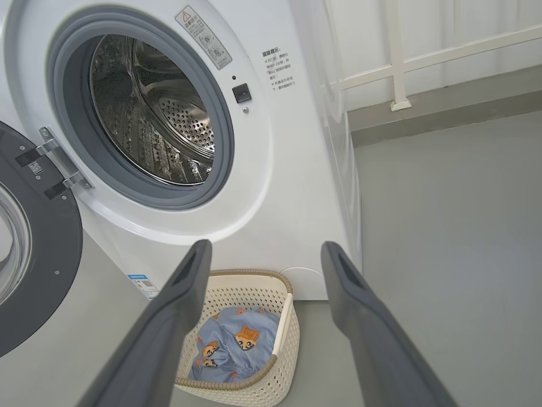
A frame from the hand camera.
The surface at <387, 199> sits 806 millimeters from the camera.
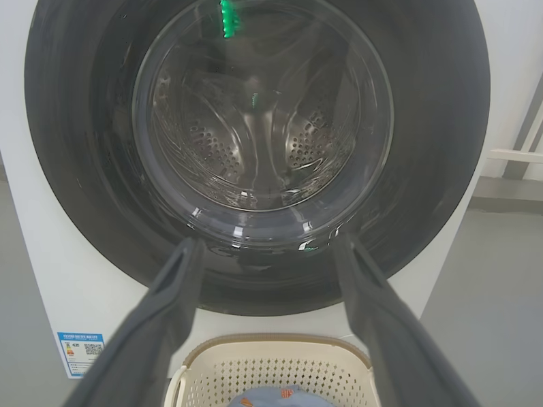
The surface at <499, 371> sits 667 millimeters from the camera.
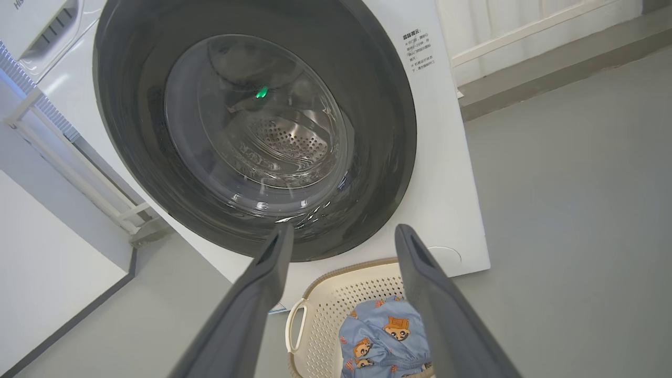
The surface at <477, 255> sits 498 millimeters from the camera.
